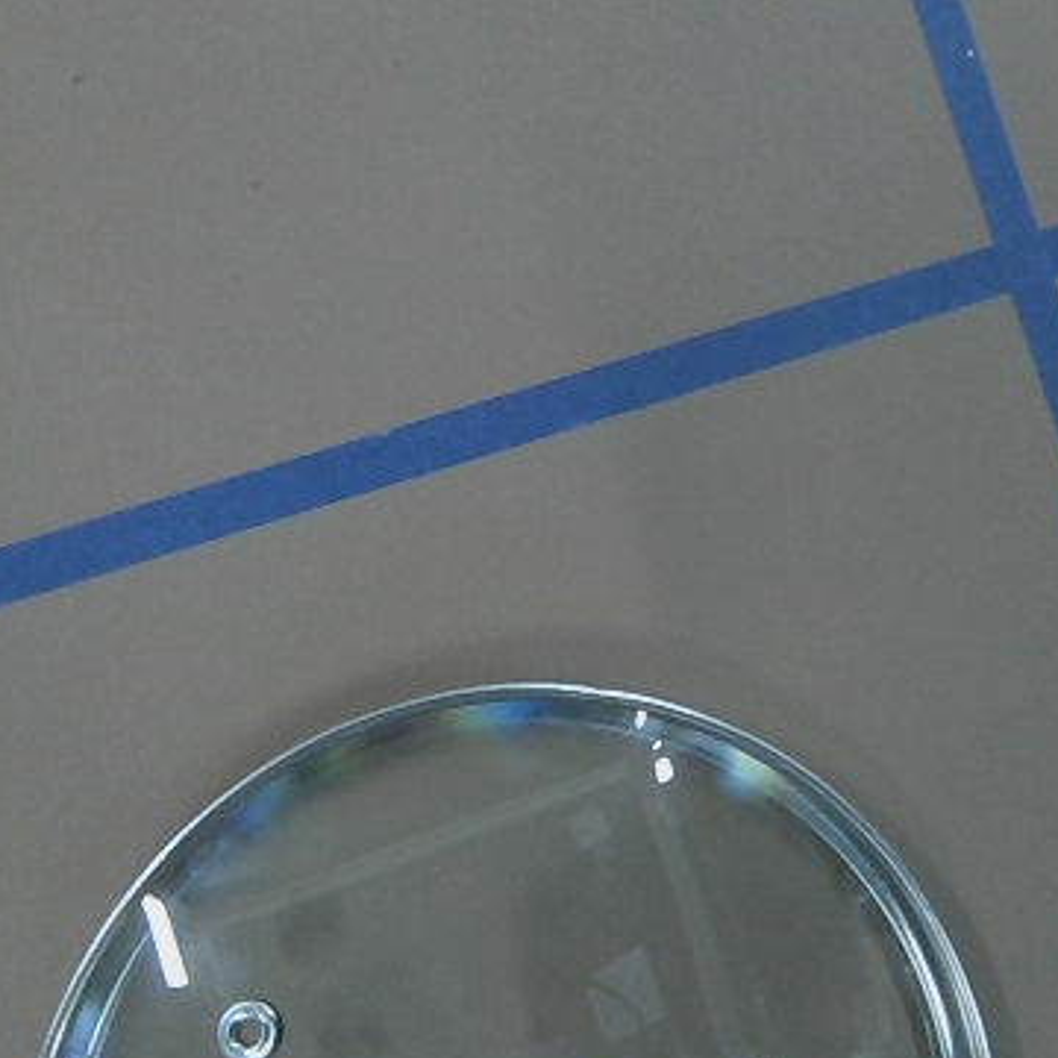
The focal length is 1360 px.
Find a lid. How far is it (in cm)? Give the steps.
Pixel: (536, 983)
Edge pixels: (72, 987), (965, 987)
Size in the image = 965 − 72 = 893 px
Actual size ≈ 16.3 cm
Distance = focal length × actual size ÷ size in the image = 1360 × 16.3 ÷ 893 = 24.8 cm
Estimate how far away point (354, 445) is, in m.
0.252
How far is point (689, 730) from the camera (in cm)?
25.7
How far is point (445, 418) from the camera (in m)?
0.255
